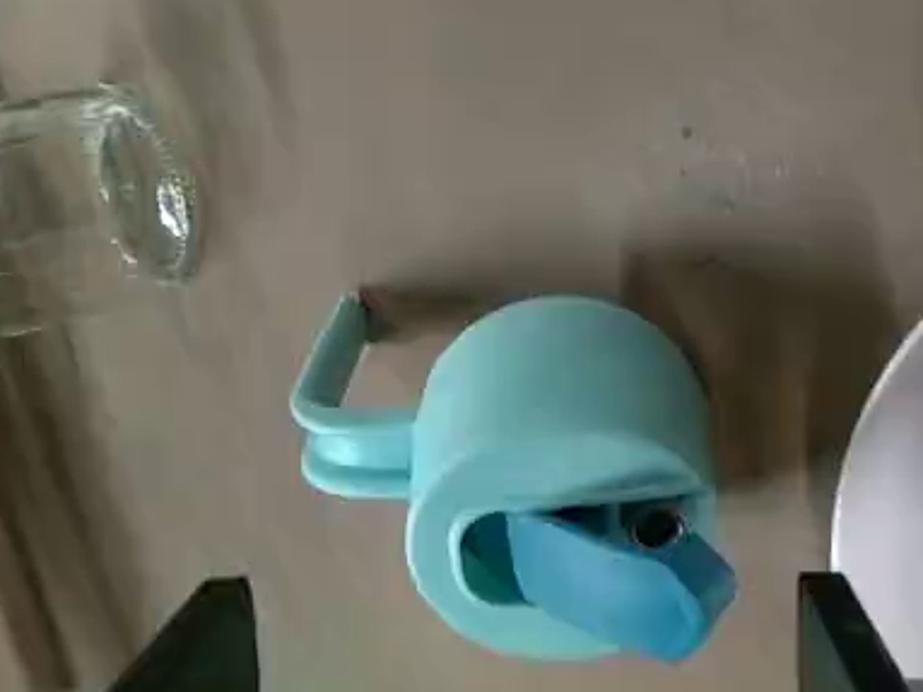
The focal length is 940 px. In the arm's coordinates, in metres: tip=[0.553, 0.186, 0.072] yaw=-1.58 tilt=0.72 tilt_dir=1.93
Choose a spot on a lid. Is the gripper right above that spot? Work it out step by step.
Lid: at (545, 468)
Where the gripper would land: (566, 558)
Error right in the image ≈ -0.007 m
Error up in the image ≈ 0.013 m
Image right, in the arm's axes = (cos(yaw), sin(yaw)) = (cos(-1.58), sin(-1.58)) = (-0.009, -1.000)
Image up, in the arm's axes = (-sin(yaw), cos(yaw)) = (1.000, -0.009)
Move = error right * image right + error up * image up = -0.007 * (-0.009, -1.000) + 0.013 * (1.000, -0.009) = (0.013, 0.007) m
New position = tip + move = (0.553, 0.186) + (0.013, 0.007) = (0.566, 0.193) m
Length of the move = sqrt(0.013^2 + 0.007^2) = 0.015 m
Lined up (within 0.02 m)? 0.015 < 0.02, so yes
